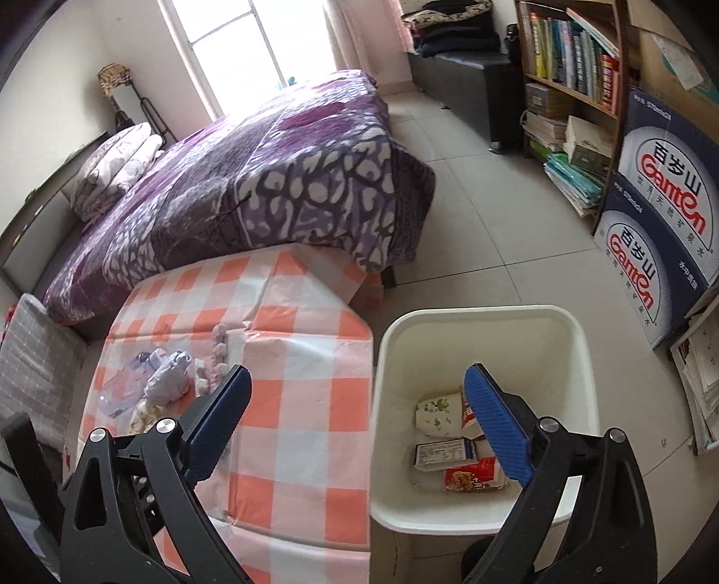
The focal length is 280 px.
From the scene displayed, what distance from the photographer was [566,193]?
0.614 m

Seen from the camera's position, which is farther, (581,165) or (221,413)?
(581,165)

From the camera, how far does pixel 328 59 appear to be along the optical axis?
5.566 ft

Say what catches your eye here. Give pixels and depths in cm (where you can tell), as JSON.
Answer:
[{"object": "red noodle wrapper", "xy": [471, 478], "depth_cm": 33.6}, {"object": "small carton", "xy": [442, 454], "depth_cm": 38.0}, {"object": "paper cup", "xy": [439, 413], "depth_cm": 42.5}, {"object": "bookshelf", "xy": [570, 59]}]

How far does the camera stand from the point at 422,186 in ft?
1.540

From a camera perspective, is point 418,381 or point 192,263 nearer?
point 418,381

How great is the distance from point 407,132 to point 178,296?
4.273ft

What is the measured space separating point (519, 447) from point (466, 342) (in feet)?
0.820

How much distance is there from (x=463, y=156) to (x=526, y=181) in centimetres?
30.0

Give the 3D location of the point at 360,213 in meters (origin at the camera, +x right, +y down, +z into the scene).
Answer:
(0.001, -0.124, 0.420)

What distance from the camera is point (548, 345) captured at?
0.903 feet

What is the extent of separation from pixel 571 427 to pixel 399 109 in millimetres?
1923

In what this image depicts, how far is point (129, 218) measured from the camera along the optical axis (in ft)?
2.077

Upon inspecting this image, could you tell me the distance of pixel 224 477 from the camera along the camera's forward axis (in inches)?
9.04

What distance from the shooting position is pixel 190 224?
0.473 meters

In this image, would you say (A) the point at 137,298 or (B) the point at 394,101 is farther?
(B) the point at 394,101

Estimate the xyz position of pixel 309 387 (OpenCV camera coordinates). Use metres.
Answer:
(-0.053, 0.099, 0.276)

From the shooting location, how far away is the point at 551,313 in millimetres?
252
